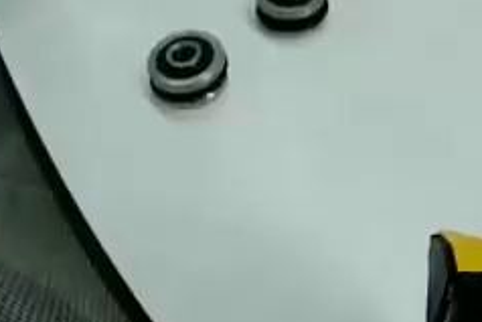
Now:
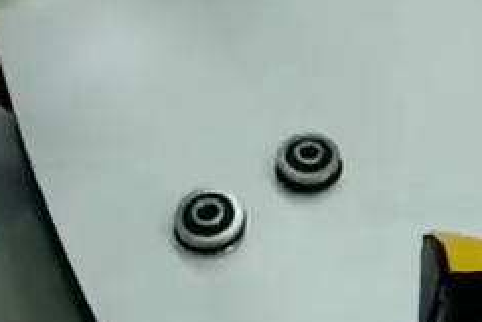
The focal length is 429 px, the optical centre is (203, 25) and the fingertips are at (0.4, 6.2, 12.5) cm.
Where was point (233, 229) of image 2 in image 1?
[212, 72]
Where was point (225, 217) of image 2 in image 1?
[203, 58]
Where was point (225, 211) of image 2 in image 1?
[203, 52]
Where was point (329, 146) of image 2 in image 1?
out of view
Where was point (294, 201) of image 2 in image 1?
[277, 39]
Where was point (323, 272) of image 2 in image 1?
[316, 114]
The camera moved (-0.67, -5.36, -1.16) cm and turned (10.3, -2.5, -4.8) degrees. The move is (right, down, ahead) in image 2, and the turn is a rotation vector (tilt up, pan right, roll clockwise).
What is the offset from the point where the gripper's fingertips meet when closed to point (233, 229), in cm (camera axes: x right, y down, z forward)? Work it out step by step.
Same point in image 1: (212, 72)
Lens distortion: too large to triangulate
Estimated depth ≈ 22.3 cm
Right of the camera ≈ 1.7 cm
Down from the camera ≈ 11.6 cm
From the fingertips = (right, down, depth) − fingertips = (1.7, 11.6, 22.3) − (0.4, 6.2, 12.5) = (1.3, 5.4, 9.8) cm
Between the fingers? no
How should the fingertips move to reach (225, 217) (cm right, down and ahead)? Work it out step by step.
Same point in image 1: (203, 58)
Lens distortion: too large to triangulate
Estimated depth ≈ 23.1 cm
Right of the camera ≈ 1.3 cm
Down from the camera ≈ 11.2 cm
From the fingertips = (right, down, depth) − fingertips = (1.3, 11.2, 23.1) − (0.4, 6.2, 12.5) = (0.9, 5.0, 10.6) cm
Between the fingers? no
